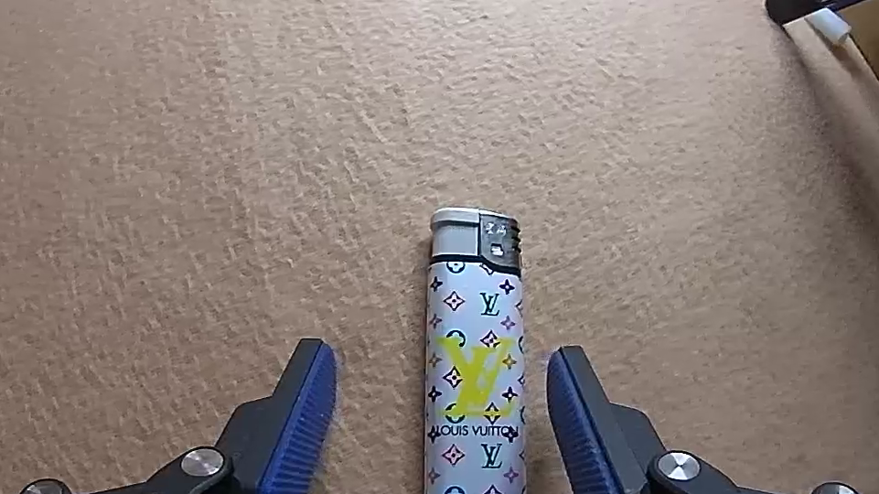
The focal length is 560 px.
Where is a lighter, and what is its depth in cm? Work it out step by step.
Position in the image: (477, 393)
Endpoints: (424, 379), (524, 379)
Span in the image = 524 - 424 = 100 px
Physical span ≈ 2.2 cm
Depth = focal length · physical span / span in the image = 560 · 2.2 / 100 = 12.3 cm
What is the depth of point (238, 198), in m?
0.141
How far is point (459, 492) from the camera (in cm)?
10.6
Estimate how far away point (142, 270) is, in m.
0.126
